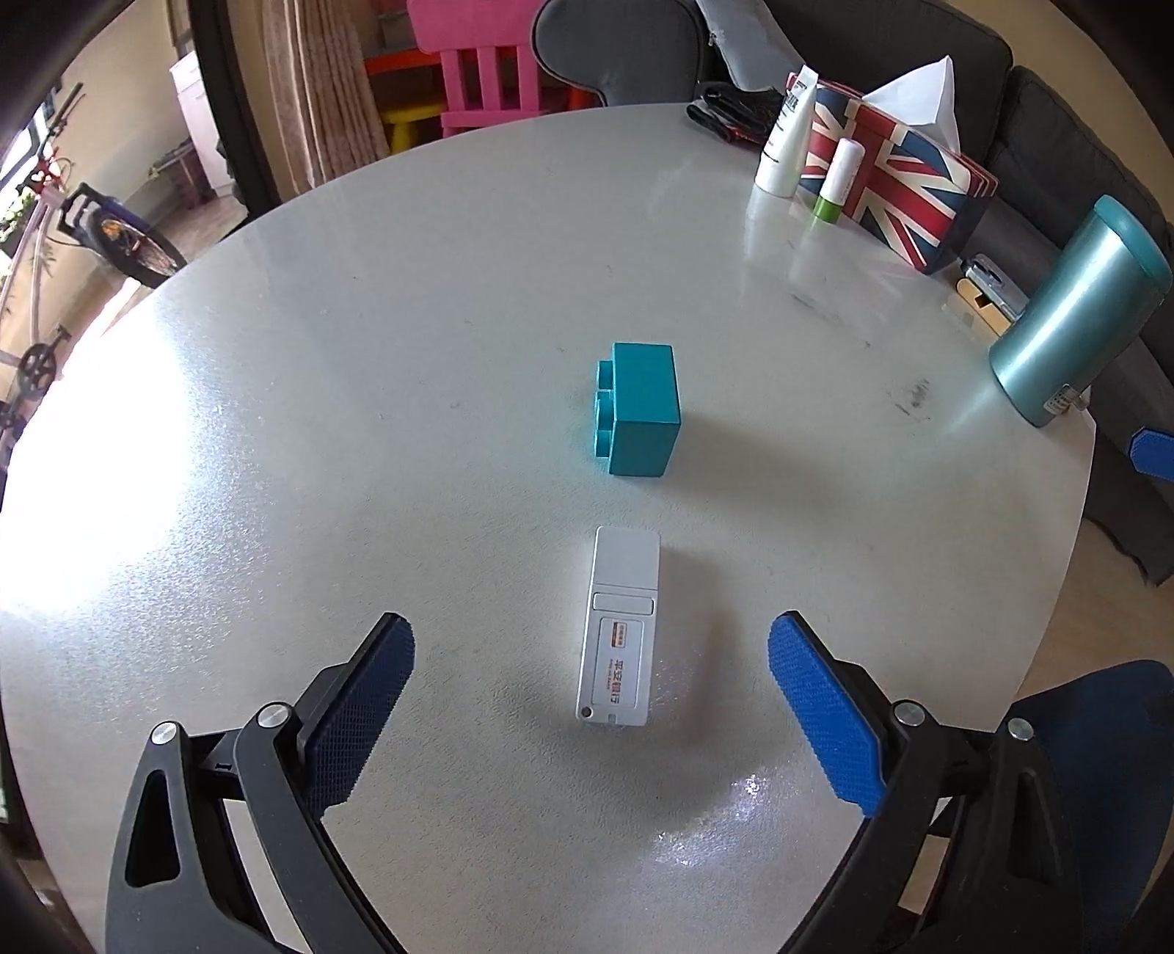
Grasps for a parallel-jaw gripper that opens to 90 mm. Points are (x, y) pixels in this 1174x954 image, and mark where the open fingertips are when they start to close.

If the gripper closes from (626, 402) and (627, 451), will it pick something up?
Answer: No

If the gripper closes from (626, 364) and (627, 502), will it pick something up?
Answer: Yes

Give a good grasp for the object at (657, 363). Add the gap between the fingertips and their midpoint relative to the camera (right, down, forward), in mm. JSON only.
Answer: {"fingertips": [[563, 424], [693, 429]], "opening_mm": 44, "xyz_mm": [12, -24, 151]}

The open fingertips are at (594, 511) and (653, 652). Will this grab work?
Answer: No

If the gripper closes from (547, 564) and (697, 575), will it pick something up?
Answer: Yes

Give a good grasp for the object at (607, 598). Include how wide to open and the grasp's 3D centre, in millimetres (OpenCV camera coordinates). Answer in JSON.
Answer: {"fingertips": [[547, 617], [688, 632]], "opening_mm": 42, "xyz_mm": [8, 37, 128]}

